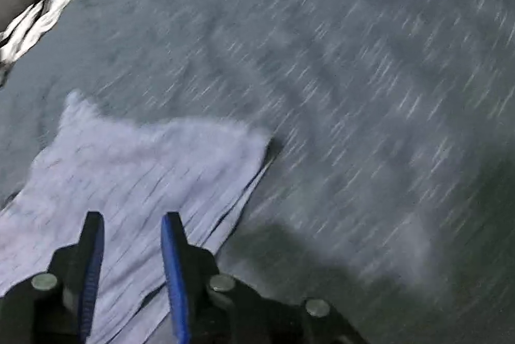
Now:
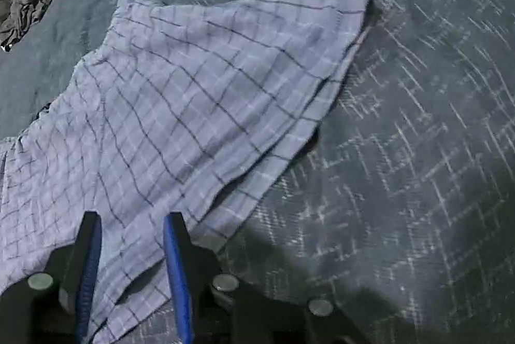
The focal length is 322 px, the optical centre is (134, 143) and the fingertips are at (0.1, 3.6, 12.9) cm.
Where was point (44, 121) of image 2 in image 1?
[11, 213]
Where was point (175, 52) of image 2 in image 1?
[113, 169]
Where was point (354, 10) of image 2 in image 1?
[257, 148]
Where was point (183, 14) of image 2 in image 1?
[119, 134]
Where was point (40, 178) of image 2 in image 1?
[12, 262]
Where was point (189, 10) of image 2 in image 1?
[124, 129]
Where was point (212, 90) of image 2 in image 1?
[142, 208]
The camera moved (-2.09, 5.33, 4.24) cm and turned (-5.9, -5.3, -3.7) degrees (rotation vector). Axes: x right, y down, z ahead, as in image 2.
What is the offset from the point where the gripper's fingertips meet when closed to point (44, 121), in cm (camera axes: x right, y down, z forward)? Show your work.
Same point in image 1: (11, 213)
Lens distortion: too large to triangulate
Depth by eye ≈ 30.6 cm
Right of the camera ≈ -8.8 cm
Down from the camera ≈ -2.1 cm
From the fingertips = (right, down, depth) - fingertips = (-8.8, -2.1, 30.6) - (0.1, 3.6, 12.9) = (-8.9, -5.7, 17.7) cm
Between the fingers? no
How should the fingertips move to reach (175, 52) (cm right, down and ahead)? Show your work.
Same point in image 1: (113, 169)
Lens distortion: small
Without the rotation = (113, 169) rotated by (5.9, 5.3, 3.7) degrees = (142, 135)
Shift in y = 135 - 52 = 83 px
Pixels from centre = 135 - 143 = -8 px
Depth = (focal length × move down - pixels from centre × move ahead) / shift = (322 × 5.33 - (-8) × 4.24) / 83 = (1716.26 - (-33.92)) / 83 = 1750.18 / 83 = 21.1 cm
Right of the camera ≈ 2.8 cm
Down from the camera ≈ -6.1 cm
From the fingertips = (right, down, depth) - fingertips = (2.8, -6.1, 21.1) - (0.1, 3.6, 12.9) = (2.7, -9.7, 8.2) cm
Between the fingers? no
